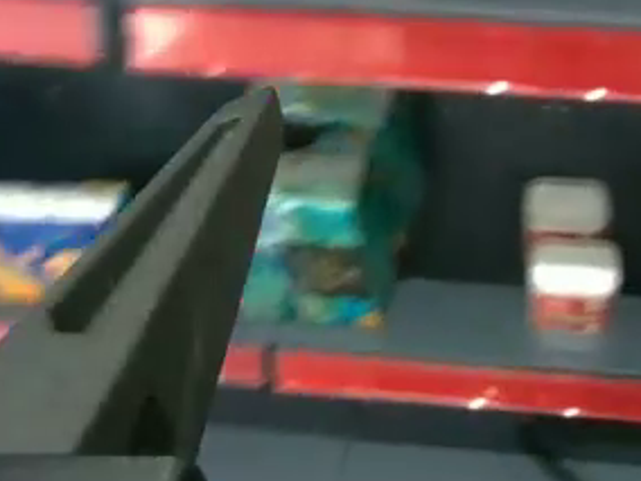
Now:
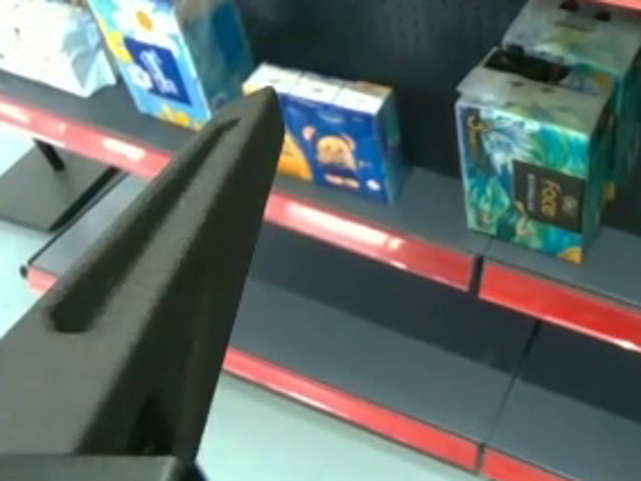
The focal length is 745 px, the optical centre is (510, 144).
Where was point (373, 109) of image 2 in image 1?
[102, 215]
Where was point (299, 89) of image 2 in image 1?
[11, 207]
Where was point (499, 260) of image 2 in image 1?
[291, 345]
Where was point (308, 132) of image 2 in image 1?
[30, 254]
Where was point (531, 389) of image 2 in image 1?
[368, 449]
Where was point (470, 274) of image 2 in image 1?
[260, 368]
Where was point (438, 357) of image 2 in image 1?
[261, 443]
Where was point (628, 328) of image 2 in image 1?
[441, 385]
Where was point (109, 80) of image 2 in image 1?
out of view
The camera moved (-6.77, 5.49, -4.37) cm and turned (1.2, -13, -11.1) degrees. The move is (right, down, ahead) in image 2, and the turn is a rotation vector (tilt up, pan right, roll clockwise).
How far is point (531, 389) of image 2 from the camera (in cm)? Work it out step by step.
Same point in image 1: (368, 449)
Lens distortion: small
Without the rotation = (368, 449) rotated by (-1.2, 13, 11.1) degrees = (481, 443)
Parallax in y = 443 − 389 = 54 px
Pixels from centre = 443 − 144 = 299 px
Depth = (focal length × move down − pixels from centre × move ahead) / parallax = (745 × 5.49 − 299 × (-4.37)) / 54 = (4090.05 − (-1306.63)) / 54 = 5396.68 / 54 = 99.9 cm
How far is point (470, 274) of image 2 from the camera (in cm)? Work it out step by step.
Same point in image 1: (260, 368)
Lens distortion: small
Without the rotation = (260, 368) rotated by (-1.2, 13, 11.1) degrees = (398, 339)
Parallax in x = 398 − 470 = -72 px
Pixels from centre = 398 − 510 = -112 px
Depth = (focal length × move right − pixels from centre × move ahead) / parallax = (745 × (-6.77) − (-112) × (-4.37)) / (-72) = (-5043.65 − 489.44) / (-72) = -5533.09 / (-72) = 76.8 cm
